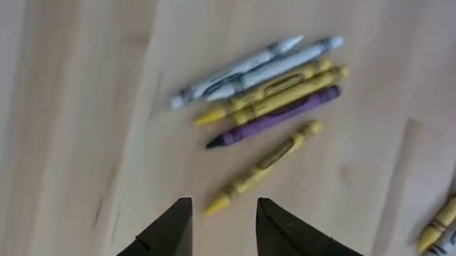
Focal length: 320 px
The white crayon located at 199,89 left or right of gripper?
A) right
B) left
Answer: B)
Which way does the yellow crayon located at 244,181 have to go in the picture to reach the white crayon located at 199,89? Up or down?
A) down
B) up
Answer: B)
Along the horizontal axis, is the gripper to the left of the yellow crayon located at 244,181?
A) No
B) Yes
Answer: B)
